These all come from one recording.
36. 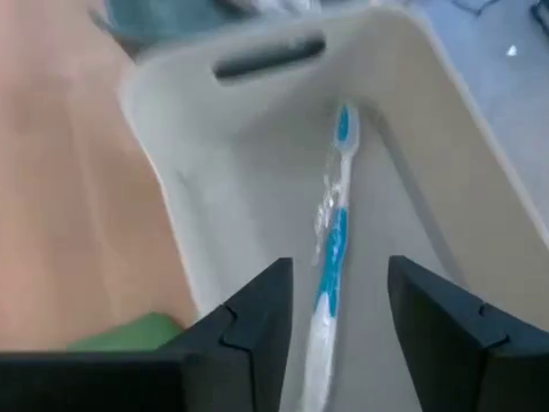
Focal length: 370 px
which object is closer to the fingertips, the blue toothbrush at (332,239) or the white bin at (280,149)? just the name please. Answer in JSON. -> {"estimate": "blue toothbrush"}
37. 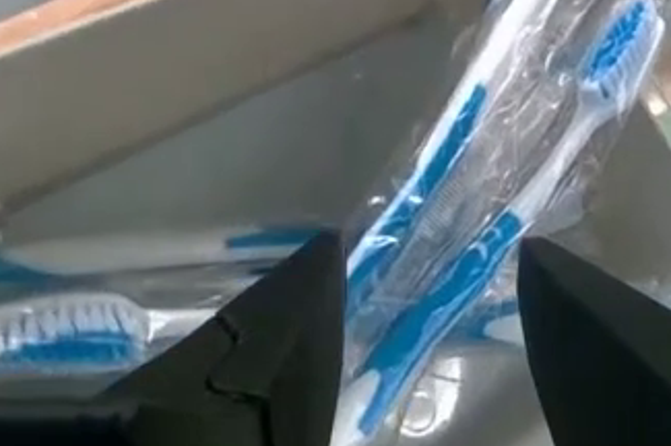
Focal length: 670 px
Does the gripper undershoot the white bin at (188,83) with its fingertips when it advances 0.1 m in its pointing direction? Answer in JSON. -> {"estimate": false}
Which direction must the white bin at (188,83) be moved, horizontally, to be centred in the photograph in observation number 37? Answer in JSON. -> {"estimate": "right"}
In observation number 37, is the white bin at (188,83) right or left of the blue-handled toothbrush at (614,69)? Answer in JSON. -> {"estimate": "left"}
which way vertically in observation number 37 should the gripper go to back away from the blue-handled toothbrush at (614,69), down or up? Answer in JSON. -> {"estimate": "down"}
